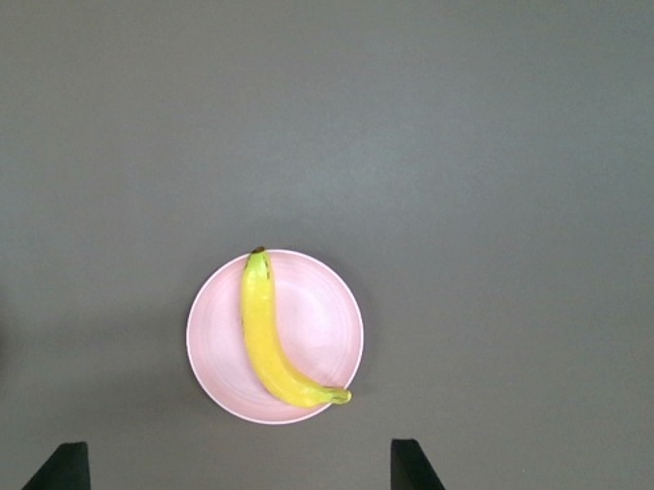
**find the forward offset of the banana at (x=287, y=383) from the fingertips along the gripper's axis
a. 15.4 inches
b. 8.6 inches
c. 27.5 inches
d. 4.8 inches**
a.

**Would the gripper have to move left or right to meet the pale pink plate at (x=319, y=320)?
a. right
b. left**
a.

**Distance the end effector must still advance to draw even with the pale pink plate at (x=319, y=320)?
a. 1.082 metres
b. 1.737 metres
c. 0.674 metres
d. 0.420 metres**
d.

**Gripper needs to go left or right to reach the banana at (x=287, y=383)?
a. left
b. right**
b.

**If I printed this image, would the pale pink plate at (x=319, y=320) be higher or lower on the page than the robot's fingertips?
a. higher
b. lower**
a.

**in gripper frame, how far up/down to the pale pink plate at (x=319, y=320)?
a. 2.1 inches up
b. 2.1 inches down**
b.

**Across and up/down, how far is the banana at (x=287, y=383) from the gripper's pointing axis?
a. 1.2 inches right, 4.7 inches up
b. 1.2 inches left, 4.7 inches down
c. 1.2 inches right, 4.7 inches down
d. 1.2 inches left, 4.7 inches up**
c.

